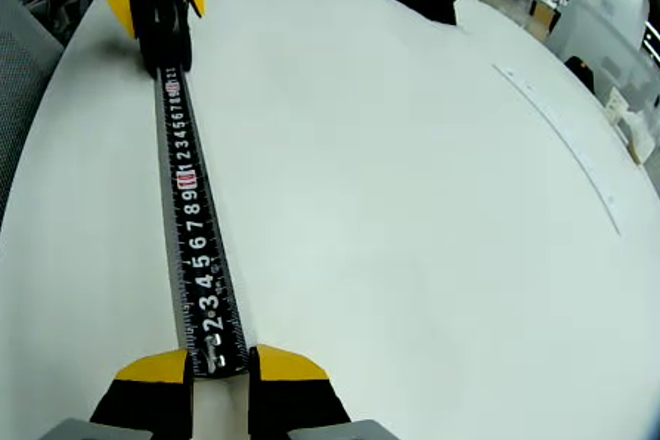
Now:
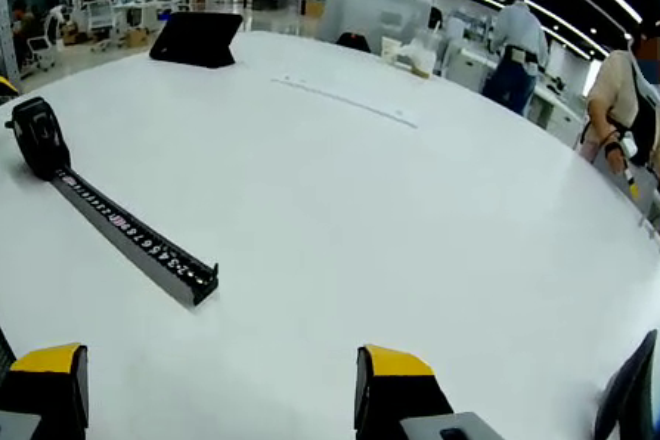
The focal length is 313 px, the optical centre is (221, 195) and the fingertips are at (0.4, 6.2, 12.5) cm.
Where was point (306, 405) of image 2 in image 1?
out of view
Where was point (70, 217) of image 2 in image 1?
[147, 139]
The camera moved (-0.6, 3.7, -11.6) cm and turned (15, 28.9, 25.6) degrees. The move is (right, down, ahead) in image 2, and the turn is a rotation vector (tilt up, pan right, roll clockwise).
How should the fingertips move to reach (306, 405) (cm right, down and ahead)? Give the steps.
Same point in image 1: out of view, so can't triangulate
Depth: about 14.8 cm
Right of the camera: about 4.9 cm
Down from the camera: about 12.2 cm
From the fingertips = (right, down, depth) - fingertips = (4.9, 12.2, 14.8) - (0.4, 6.2, 12.5) = (4.5, 6.0, 2.3) cm
Between the fingers? no
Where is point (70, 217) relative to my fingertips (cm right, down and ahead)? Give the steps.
Same point in image 1: (147, 139)
Lens distortion: large, but it mostly cancels out here
Without the rotation = (147, 139) rotated by (-15, -28.9, -25.6) degrees = (-62, 310)
Disparity in x = -62 - 70 = -132 px
Pixels from centre = -62 - 221 = -283 px
Depth = (focal length * move right - pixels from centre * move ahead) / disparity = (313 * (-0.6) - (-283) * (-11.6)) / (-132) = (-187.8 - 3282.8) / (-132) = -3470.6 / (-132) = 26.3 cm
Right of the camera: about -13.9 cm
Down from the camera: about 2.0 cm
From the fingertips = (right, down, depth) - fingertips = (-13.9, 2.0, 26.3) - (0.4, 6.2, 12.5) = (-14.3, -4.2, 13.8) cm
Between the fingers? no
